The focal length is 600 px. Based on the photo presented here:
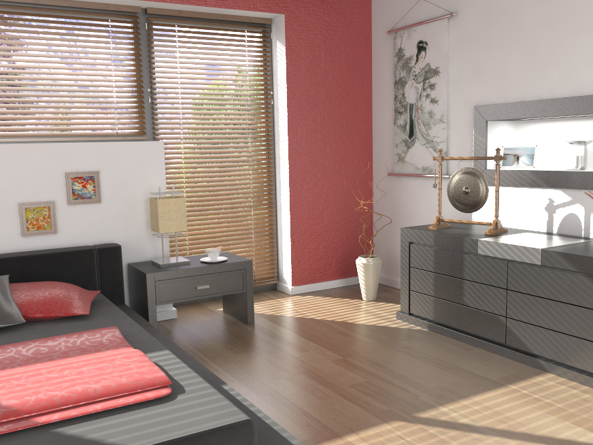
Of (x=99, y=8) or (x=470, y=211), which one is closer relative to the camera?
(x=470, y=211)

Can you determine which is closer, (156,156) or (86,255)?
(86,255)

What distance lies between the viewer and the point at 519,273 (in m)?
3.11

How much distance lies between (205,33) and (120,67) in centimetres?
65

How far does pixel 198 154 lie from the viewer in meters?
4.45

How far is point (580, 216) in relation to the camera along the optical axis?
3415mm

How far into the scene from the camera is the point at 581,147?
365 centimetres

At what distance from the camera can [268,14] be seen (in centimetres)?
443

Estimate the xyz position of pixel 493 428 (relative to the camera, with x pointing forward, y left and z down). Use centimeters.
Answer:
(241, -79, 82)

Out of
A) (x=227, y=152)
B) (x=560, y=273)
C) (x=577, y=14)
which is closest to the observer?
(x=560, y=273)

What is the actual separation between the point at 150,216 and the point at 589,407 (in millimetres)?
2644

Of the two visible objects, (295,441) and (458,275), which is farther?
(458,275)

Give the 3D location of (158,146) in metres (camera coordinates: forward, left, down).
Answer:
(3.95, 0.91, -0.50)

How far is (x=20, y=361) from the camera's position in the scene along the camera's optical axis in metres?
2.32

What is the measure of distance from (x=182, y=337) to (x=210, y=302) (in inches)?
33.6

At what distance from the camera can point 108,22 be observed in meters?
3.97

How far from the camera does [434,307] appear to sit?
3.68 meters

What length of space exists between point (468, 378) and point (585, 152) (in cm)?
151

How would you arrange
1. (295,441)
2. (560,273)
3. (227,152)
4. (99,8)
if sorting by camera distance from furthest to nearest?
(227,152), (99,8), (560,273), (295,441)

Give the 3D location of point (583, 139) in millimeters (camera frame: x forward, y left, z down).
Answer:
(3634, -1711, -492)

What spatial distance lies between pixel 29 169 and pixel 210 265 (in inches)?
47.7

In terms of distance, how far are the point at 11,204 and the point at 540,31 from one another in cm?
325

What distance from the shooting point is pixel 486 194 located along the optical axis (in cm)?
359
